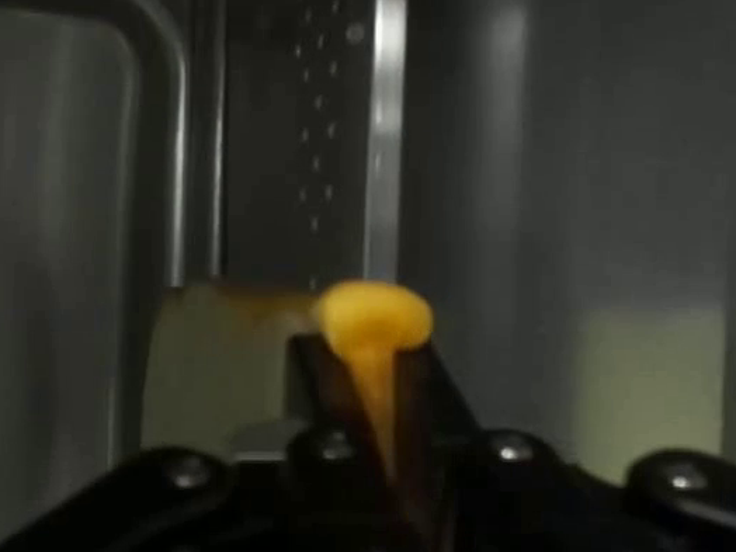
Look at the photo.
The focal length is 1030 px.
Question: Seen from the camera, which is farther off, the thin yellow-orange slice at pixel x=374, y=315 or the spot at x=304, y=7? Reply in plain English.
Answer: Of the thin yellow-orange slice at pixel x=374, y=315 and the spot at x=304, y=7, the more remote from the camera is the spot at x=304, y=7.

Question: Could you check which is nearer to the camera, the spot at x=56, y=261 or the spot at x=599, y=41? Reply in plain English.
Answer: Of the spot at x=56, y=261 and the spot at x=599, y=41, the shallower in depth is the spot at x=599, y=41.

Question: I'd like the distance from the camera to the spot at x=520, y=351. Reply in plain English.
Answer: The distance from the camera to the spot at x=520, y=351 is 9.3 inches.

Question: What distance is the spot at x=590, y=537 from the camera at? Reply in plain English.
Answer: Along the camera's viewing axis, the spot at x=590, y=537 is 4.2 inches out.

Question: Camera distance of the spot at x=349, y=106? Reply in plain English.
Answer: In camera coordinates, the spot at x=349, y=106 has a depth of 9.1 inches.

